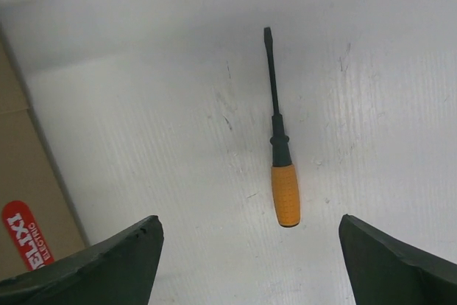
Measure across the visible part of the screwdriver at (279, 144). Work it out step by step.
Real size ~ 16.0 cm
Opposite edges: (267, 27), (289, 227)
Apparent size = sqrt((289 - 267)**2 + (227 - 27)**2) = 201 px
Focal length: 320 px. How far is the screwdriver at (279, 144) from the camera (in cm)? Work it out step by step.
Distance from the camera = focal length * real size / apparent size = 320 * 16.0 / 201 = 25.5 cm
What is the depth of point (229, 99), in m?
0.257
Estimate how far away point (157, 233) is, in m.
0.138
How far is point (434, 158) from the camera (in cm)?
25.9
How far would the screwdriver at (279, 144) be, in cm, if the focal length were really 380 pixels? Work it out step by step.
Distance from the camera = focal length * real size / apparent size = 380 * 16.0 / 201 = 30.2 cm
